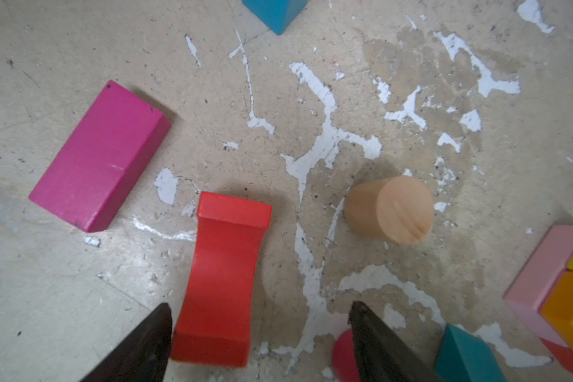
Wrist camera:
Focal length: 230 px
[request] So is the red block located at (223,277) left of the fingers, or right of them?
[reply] Left.
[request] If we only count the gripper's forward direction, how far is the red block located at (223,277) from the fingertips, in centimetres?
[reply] Around 0.8 centimetres.
